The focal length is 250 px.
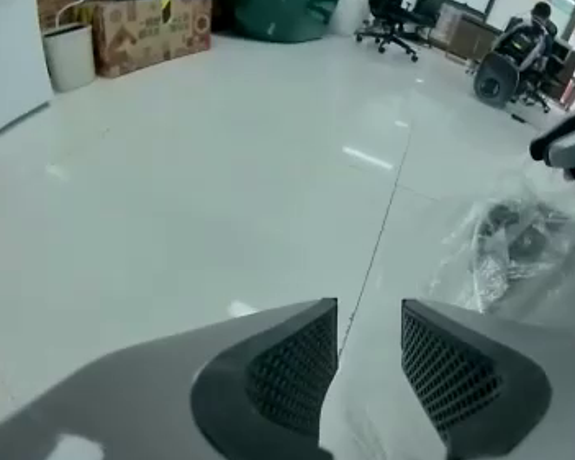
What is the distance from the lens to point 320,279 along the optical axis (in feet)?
1.462

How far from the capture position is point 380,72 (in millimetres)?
1338

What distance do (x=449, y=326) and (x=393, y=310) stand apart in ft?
1.256

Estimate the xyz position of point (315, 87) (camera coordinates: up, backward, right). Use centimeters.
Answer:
(63.7, -99.9, 9.7)

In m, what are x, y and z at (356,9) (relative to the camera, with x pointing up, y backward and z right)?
(2.287, -1.880, 0.565)

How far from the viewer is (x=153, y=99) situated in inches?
31.39

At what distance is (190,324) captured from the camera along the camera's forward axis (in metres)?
0.386

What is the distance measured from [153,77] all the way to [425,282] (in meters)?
1.218

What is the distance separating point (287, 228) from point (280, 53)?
1336 mm

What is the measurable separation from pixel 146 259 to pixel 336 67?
4.516 ft

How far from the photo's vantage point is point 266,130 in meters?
0.727

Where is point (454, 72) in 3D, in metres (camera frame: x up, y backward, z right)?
(1.738, -1.944, 1.772)

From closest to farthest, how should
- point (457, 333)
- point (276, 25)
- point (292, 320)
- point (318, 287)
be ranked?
1. point (457, 333)
2. point (292, 320)
3. point (318, 287)
4. point (276, 25)

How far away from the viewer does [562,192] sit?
2.248ft

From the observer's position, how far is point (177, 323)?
0.385 m

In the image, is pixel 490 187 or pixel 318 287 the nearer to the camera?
pixel 318 287

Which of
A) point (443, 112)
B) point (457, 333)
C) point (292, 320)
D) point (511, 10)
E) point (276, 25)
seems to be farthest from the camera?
point (511, 10)

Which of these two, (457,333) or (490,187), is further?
(490,187)

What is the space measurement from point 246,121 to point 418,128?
683 mm

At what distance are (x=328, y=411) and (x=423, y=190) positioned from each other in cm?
57.4

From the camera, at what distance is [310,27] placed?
151.9cm

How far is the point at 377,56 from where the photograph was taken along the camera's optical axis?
1672mm

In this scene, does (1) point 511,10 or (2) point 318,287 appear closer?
(2) point 318,287
